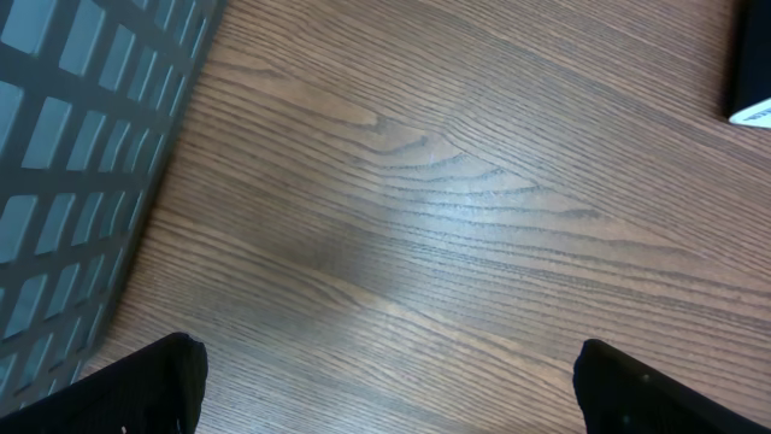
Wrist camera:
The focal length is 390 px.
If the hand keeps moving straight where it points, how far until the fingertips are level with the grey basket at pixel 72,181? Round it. Approx. 3 in.
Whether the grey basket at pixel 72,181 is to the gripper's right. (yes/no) no
